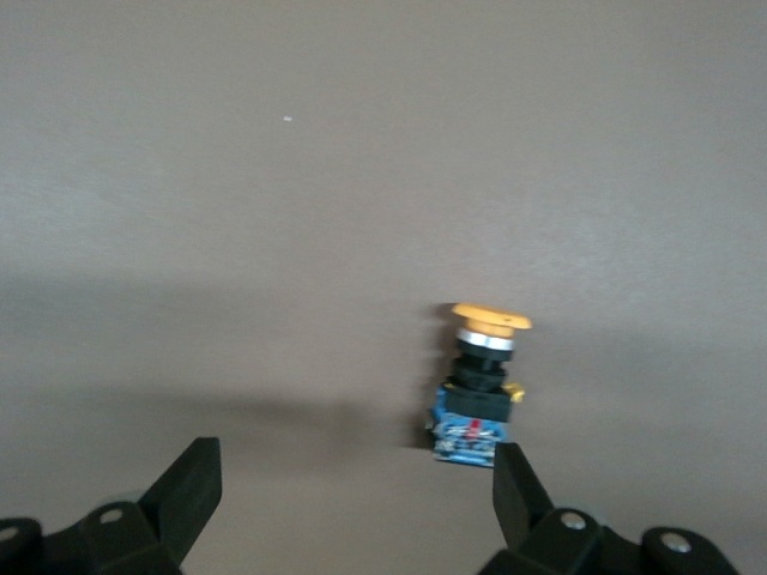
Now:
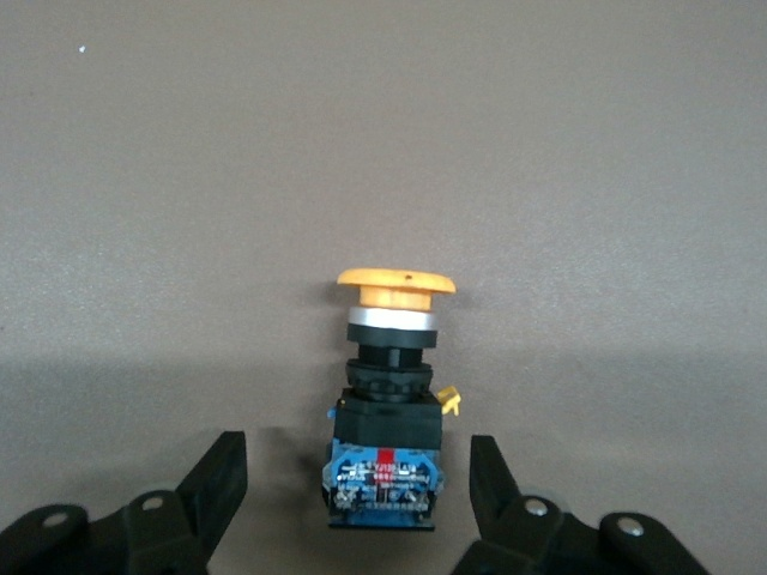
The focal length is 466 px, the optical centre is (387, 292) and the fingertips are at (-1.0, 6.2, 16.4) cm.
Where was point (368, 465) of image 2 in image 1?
[465, 427]
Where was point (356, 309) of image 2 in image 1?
[464, 330]
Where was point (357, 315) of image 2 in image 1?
[464, 335]
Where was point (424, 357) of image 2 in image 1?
[503, 364]
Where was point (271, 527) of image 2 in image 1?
[388, 459]
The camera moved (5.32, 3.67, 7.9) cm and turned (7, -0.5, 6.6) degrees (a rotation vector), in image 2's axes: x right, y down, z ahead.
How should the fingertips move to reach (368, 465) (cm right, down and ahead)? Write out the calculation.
Same point in image 1: (465, 427)
Lens distortion: small
With the camera's turn undone = (465, 427) rotated by (-7, 0.5, -6.6) degrees = (492, 481)
Parallax in x = 492 − 368 = 124 px
Pixels from centre = 492 − 387 = 105 px
Depth = (focal length × move right − pixels from centre × move ahead) / parallax = (466 × 5.32 − 105 × 7.9) / 124 = (2479.12 − 829.5) / 124 = 1649.62 / 124 = 13.3 cm
Right of the camera = (x − centre x) × depth / focal length = (368 − 387) × 13.3 / 466 = -0.5 cm
Down from the camera = (y − centre y) × depth / focal length = (465 − 292) × 13.3 / 466 = 4.9 cm
From the fingertips = (right, down, depth) − fingertips = (-0.5, 4.9, 13.3) − (-1.0, 6.2, 16.4) = (0.5, -1.3, -3.1) cm
If I closed now, would that point be between the fingertips? maybe
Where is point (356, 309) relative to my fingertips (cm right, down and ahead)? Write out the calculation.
Same point in image 1: (464, 330)
Lens distortion: small
With the camera's turn undone = (464, 330) rotated by (-7, 0.5, -6.6) degrees = (477, 379)
Parallax in x = 477 − 356 = 121 px
Pixels from centre = 477 − 387 = 90 px
Depth = (focal length × move right − pixels from centre × move ahead) / parallax = (466 × 5.32 − 90 × 7.9) / 121 = (2479.12 − 711) / 121 = 1768.12 / 121 = 14.6 cm
Right of the camera = (x − centre x) × depth / focal length = (356 − 387) × 14.6 / 466 = -1.0 cm
Down from the camera = (y − centre y) × depth / focal length = (309 − 292) × 14.6 / 466 = 0.5 cm
From the fingertips = (right, down, depth) − fingertips = (-1.0, 0.5, 14.6) − (-1.0, 6.2, 16.4) = (0.0, -5.7, -1.8) cm
If I closed now, would that point be between the fingertips? no
